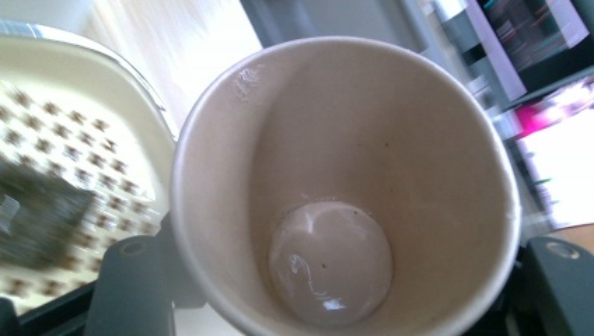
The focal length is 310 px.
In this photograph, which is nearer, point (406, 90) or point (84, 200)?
point (406, 90)

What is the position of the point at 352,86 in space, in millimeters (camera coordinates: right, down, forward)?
(19, -27, 102)

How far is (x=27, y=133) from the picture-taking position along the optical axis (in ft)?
0.47

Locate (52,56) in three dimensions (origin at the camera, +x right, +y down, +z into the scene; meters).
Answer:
(-0.117, -0.053, 0.145)

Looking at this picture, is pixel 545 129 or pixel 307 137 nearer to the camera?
pixel 307 137

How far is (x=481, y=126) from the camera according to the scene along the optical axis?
0.262ft

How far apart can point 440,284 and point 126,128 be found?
0.566 ft

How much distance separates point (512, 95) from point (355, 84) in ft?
6.39

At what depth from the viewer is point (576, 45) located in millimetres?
1479

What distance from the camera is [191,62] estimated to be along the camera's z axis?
368 mm

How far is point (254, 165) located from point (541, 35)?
6.661 feet

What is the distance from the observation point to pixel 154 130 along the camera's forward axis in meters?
0.17

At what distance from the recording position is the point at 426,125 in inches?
3.69

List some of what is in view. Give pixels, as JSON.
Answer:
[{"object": "cup", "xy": [346, 185]}]

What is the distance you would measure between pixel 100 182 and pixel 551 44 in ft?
6.74

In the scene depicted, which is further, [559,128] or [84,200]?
[559,128]

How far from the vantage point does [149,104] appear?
0.17m

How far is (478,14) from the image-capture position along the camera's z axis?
166.7 centimetres
